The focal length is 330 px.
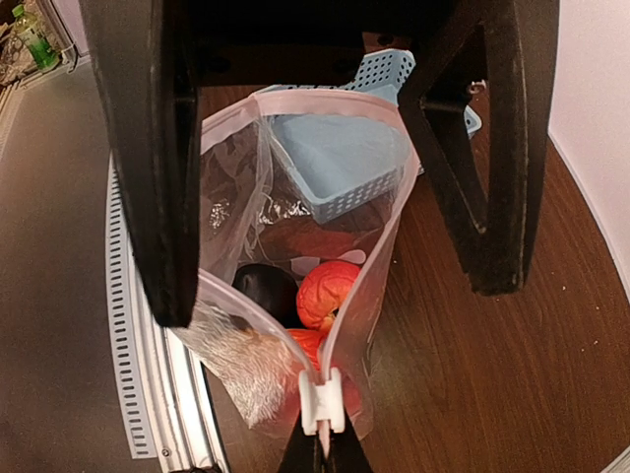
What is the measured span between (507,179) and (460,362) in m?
0.400

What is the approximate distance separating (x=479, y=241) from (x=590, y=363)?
1.759 feet

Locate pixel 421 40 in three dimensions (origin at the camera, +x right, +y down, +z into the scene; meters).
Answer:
(0.032, -0.061, 0.090)

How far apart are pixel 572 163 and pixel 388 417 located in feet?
1.934

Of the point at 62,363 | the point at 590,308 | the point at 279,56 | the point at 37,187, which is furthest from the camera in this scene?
the point at 37,187

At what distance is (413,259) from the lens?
17.41 inches

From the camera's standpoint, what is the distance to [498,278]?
0.215 feet

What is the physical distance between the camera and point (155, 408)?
349mm

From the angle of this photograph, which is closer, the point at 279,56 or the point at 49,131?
the point at 279,56

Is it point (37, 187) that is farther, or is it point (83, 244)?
point (37, 187)

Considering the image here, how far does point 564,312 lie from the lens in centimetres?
41.3

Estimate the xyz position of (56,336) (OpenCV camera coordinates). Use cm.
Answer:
(-39.1, 15.1, 37.3)

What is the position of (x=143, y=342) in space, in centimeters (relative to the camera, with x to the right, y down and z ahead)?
(-23.3, 14.2, 38.3)

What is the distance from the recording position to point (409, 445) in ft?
1.132

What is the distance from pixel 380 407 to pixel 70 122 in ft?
2.493

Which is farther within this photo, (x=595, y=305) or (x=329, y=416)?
(x=595, y=305)

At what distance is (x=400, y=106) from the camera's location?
10.8 cm

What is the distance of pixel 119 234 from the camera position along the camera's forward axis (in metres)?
0.442

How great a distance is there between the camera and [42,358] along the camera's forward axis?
357 mm

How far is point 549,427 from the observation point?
345 millimetres

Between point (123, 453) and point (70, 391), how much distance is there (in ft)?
0.388

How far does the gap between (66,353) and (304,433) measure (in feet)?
1.594

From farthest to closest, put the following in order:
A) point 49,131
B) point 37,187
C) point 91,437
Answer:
point 49,131 → point 37,187 → point 91,437
